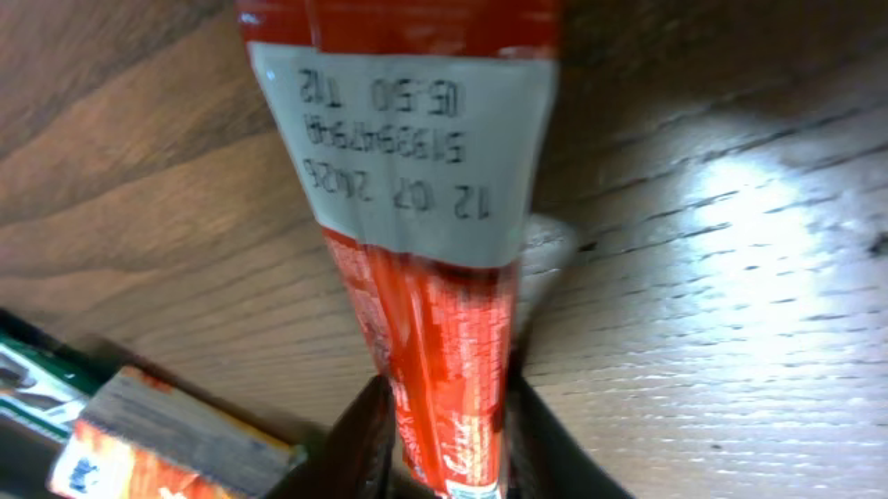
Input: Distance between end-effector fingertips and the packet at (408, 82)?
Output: Straight-line range from the fingertips to the packet at (408, 82): 7.2 centimeters.
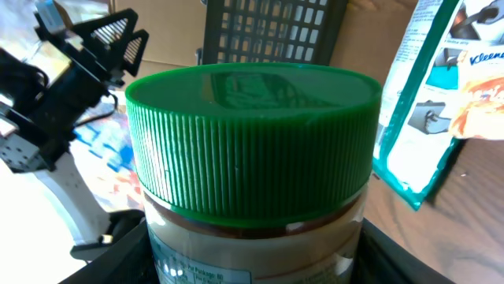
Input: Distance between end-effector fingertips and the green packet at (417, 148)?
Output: Straight-line range from the fingertips to the green packet at (417, 148): 26.0 centimeters.
